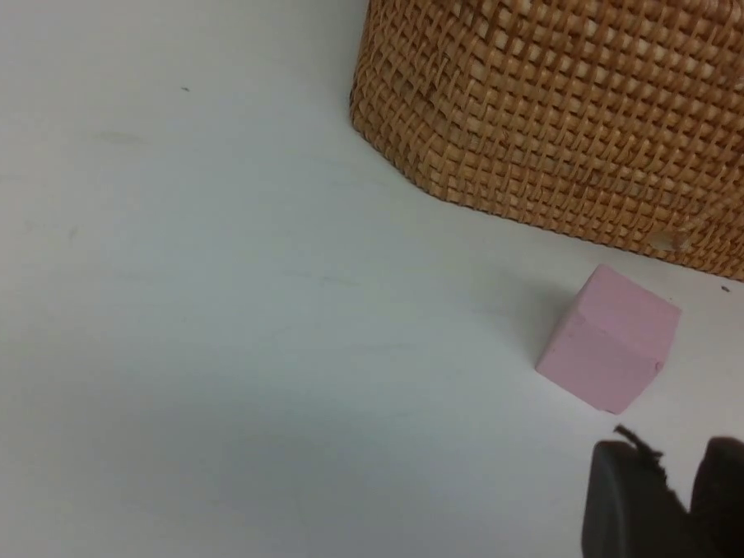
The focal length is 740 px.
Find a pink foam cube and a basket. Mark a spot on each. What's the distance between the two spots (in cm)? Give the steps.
Pink foam cube: pixel (605, 355), depth ≈ 25.6 cm
Basket: pixel (675, 130), depth ≈ 30.1 cm
Gap in the image plane ≈ 9.7 cm
Depth gap = 30.1 − 25.6 = 4.5 cm
Straight-line distance = √(gap in the image plane² + depth gap²) = √(9.7² + 4.5²) = 10.7 cm
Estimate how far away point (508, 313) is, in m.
0.295
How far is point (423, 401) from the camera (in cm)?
25.1
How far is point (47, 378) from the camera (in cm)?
21.3
